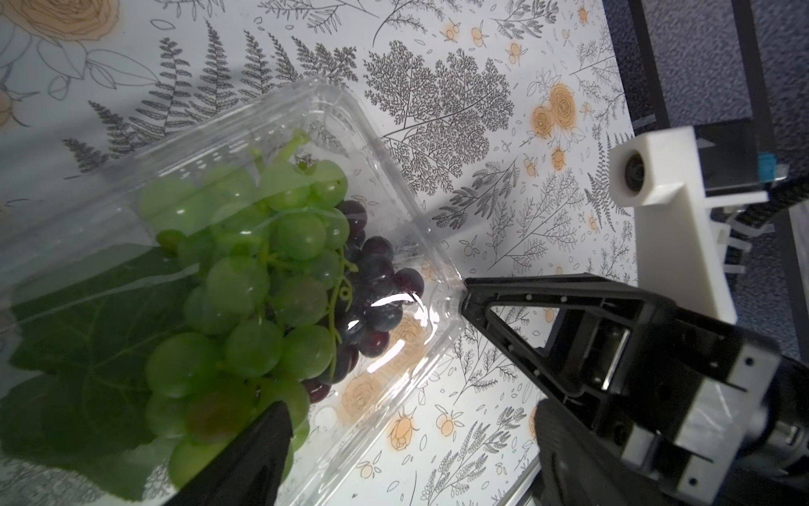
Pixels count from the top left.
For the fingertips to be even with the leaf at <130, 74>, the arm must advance 10 centimetres.
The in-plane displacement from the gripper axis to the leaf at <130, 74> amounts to 13 centimetres to the left and 10 centimetres up.
